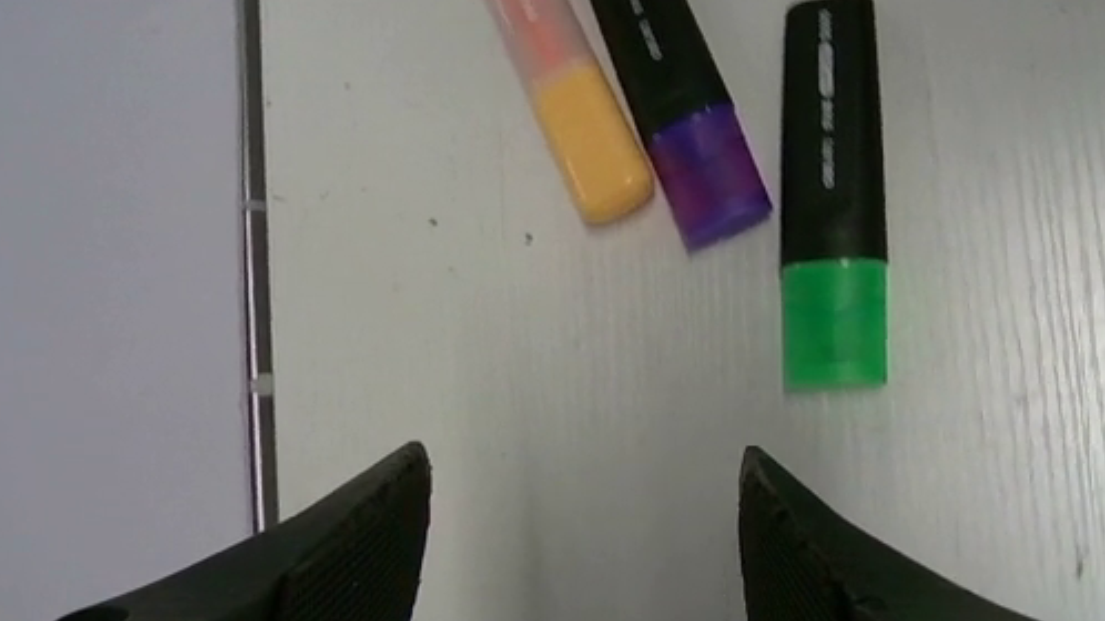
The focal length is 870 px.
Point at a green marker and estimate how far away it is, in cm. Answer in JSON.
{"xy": [830, 151], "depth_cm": 22.5}
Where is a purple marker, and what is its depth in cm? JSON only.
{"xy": [664, 63], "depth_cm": 24.1}
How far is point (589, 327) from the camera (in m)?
0.262
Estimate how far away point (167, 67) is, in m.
0.319
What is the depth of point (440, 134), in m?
0.281
